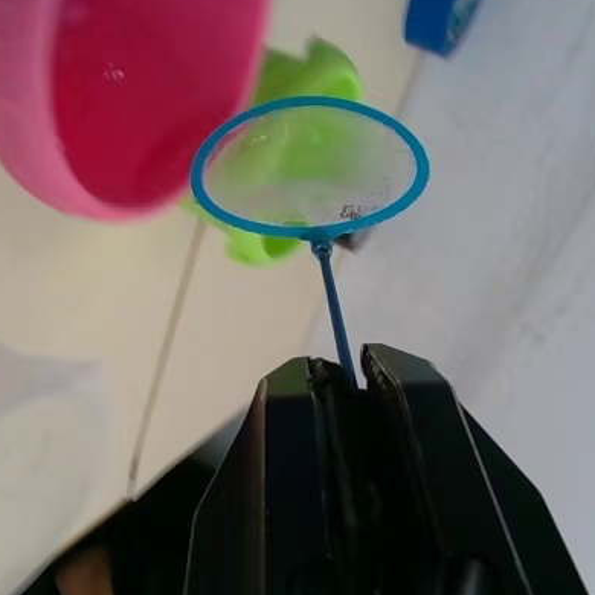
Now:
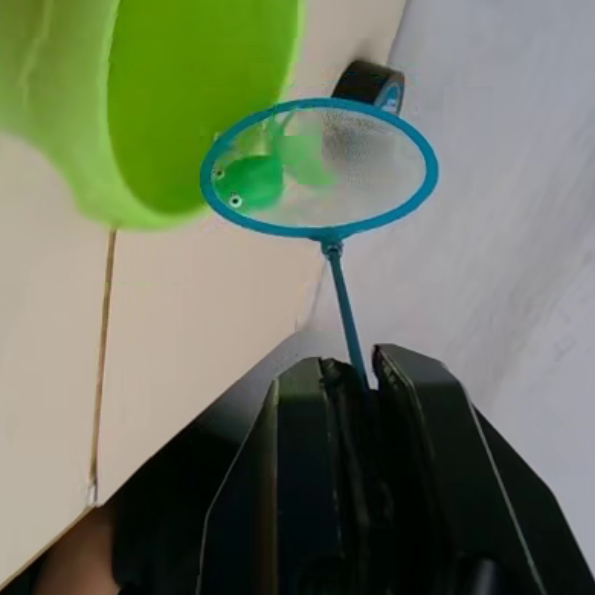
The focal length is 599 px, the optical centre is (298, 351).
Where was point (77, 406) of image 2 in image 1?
[145, 408]
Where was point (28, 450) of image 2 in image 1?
[112, 435]
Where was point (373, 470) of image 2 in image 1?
on the gripper
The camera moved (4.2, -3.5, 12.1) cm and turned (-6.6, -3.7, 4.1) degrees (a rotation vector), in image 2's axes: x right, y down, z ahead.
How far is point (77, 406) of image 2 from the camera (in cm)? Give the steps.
In image 1: (145, 408)
Lens distortion: small
Without the rotation = (145, 408) rotated by (6.6, 3.7, -4.1) degrees = (188, 348)
Disparity in x = 188 − 77 = 111 px
Pixels from centre = 188 − 298 = -110 px
Depth = (focal length × move right − pixels from centre × move ahead) ÷ disparity = (599 × 4.2 − (-110) × 12.1) ÷ 111 = (2515.8 − (-1331)) ÷ 111 = 3846.8 ÷ 111 = 34.7 cm
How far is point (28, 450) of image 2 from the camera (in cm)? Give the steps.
In image 1: (112, 435)
Lens distortion: small
Without the rotation = (112, 435) rotated by (6.6, 3.7, -4.1) degrees = (159, 376)
Disparity in x = 159 − 28 = 131 px
Pixels from centre = 159 − 298 = -139 px
Depth = (focal length × move right − pixels from centre × move ahead) ÷ disparity = (599 × 4.2 − (-139) × 12.1) ÷ 131 = (2515.8 − (-1681.9)) ÷ 131 = 4197.7 ÷ 131 = 32.0 cm
